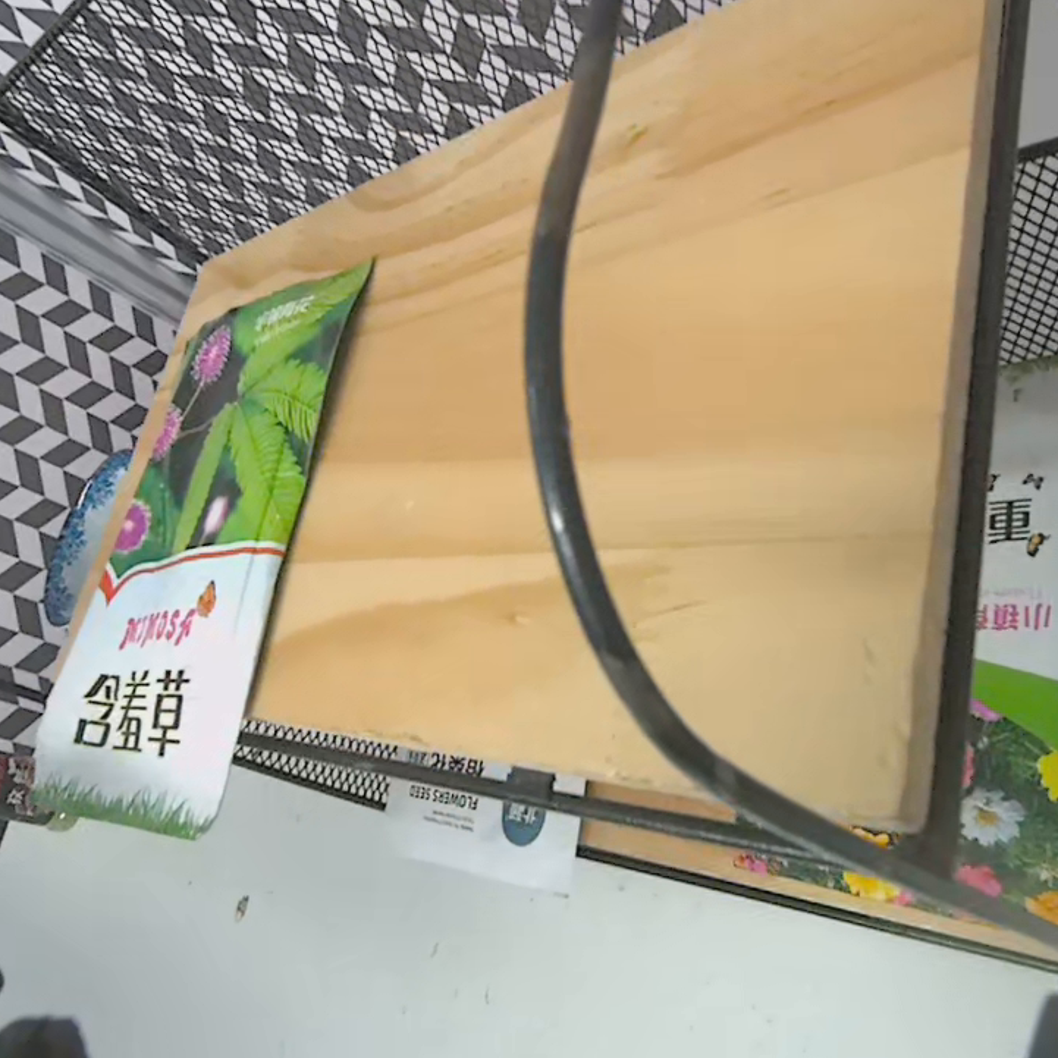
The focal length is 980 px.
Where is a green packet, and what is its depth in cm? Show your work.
Location: (143, 715)
Edges: (113, 821), (261, 299)
Apparent size = √((261 − 113)² + (821 − 299)²) = 543 px
True size ≈ 13.8 cm
Distance = focal length × true size / apparent size = 980 × 13.8 / 543 = 24.9 cm
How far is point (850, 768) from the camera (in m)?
0.127
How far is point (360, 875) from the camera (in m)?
0.413
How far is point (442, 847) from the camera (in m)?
0.389
